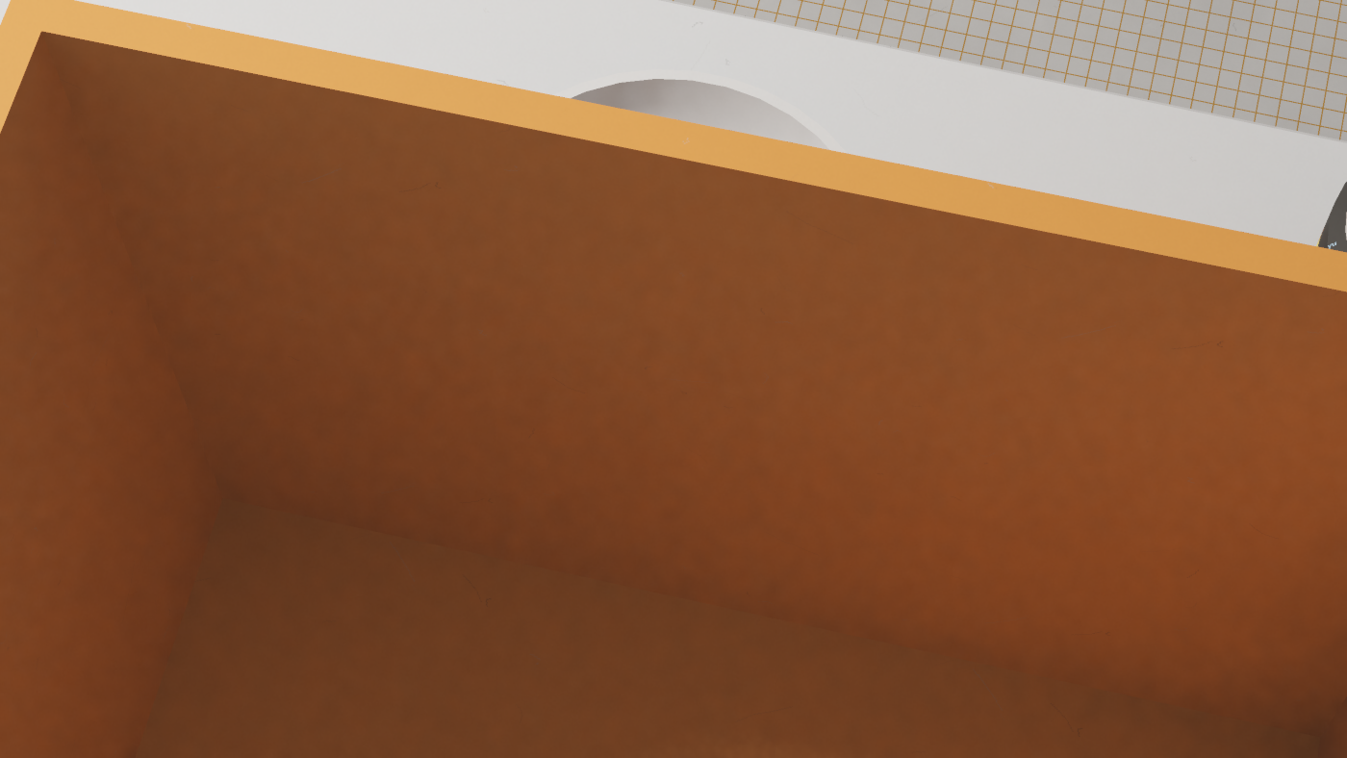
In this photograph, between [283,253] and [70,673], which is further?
[70,673]

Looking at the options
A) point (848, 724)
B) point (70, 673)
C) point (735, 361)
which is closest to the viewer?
point (735, 361)

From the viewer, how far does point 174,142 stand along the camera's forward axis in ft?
1.742

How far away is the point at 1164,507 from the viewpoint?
1.879ft

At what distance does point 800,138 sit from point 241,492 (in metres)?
0.173

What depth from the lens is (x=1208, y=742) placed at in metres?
0.668

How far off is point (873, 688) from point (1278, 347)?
0.663 ft

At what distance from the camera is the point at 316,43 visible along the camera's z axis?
764 millimetres

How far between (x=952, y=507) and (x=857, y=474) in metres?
0.023

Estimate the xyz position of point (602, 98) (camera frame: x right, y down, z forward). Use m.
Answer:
(-0.019, -0.075, 0.719)

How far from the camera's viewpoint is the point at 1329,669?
629 mm

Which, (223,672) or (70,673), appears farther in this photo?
(223,672)

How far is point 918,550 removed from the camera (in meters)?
0.624

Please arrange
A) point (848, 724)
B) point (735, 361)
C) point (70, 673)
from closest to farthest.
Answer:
1. point (735, 361)
2. point (70, 673)
3. point (848, 724)

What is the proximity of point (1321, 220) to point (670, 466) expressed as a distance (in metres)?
0.225

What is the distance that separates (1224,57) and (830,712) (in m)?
1.086

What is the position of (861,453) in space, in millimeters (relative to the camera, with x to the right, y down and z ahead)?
(41, 16, 584)

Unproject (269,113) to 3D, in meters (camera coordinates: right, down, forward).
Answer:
(-0.076, -0.050, 0.511)

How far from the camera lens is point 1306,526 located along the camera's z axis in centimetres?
56.5

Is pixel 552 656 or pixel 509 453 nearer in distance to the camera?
pixel 509 453

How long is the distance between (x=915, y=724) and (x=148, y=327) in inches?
8.37

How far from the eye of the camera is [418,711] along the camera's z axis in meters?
0.673

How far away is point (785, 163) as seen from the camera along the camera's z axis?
1.608 ft
